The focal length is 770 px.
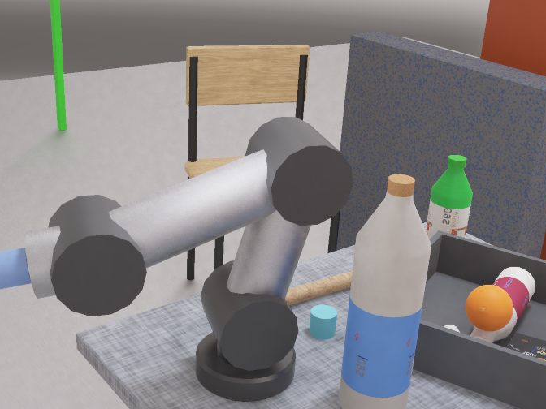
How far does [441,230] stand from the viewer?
4.295 ft

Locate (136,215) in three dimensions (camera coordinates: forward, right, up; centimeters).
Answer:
(86.5, -15.3, -1.2)

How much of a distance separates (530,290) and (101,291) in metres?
0.686

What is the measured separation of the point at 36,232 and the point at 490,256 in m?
0.743

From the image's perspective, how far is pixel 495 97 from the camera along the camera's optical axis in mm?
2239

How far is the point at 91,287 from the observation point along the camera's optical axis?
2.756ft

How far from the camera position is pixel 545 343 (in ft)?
3.418

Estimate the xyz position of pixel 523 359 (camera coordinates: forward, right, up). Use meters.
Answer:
(0.970, 0.318, -0.196)

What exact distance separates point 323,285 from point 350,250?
0.605ft

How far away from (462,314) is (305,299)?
248 millimetres

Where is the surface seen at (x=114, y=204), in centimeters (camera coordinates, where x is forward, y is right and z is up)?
(91.2, -18.7, 0.0)

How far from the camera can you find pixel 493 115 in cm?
225.6

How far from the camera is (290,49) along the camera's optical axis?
8.457 feet

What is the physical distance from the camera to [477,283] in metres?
1.291

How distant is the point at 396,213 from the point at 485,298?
26.3cm

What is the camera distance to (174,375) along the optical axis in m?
1.022

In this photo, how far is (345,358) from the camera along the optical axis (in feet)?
3.126

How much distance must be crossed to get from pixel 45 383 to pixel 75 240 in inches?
60.59
